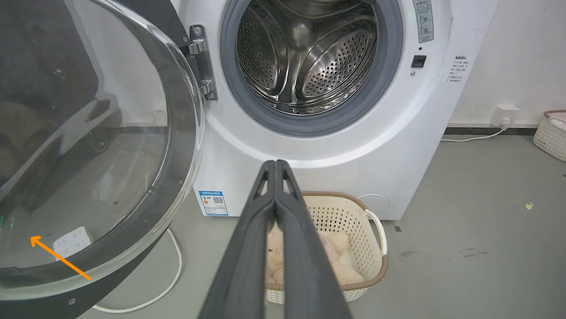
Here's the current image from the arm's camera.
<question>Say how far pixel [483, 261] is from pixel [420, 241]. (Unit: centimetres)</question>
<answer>Around 16.4 centimeters</answer>
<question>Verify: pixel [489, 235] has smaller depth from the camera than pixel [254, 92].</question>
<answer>No</answer>
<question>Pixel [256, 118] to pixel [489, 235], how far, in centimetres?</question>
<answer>Around 77.2 centimeters</answer>
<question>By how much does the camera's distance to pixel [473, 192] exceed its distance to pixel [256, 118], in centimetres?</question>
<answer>Around 27.1 centimeters</answer>
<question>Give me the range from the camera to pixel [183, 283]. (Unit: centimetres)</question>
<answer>Around 54.4 centimeters</answer>
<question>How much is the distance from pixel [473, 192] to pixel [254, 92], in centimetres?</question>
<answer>Around 85.5 centimeters</answer>
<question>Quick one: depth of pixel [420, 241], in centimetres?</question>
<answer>Around 62.0 centimeters</answer>
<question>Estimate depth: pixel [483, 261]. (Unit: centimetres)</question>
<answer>Around 56.1 centimeters</answer>
